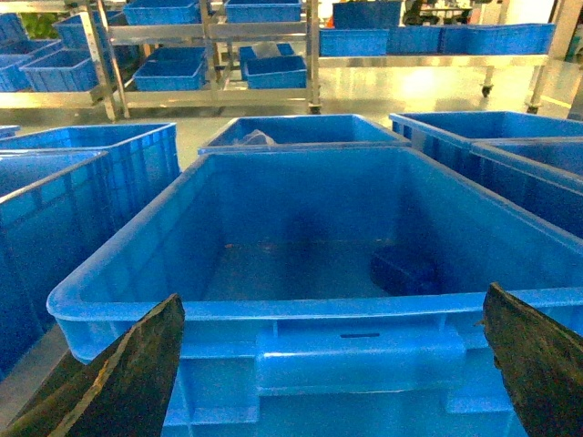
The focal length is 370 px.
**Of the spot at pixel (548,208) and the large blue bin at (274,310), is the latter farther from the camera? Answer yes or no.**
no

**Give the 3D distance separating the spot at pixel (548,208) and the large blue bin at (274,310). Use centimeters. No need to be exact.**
38

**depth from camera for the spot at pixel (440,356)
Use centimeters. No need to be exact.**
17

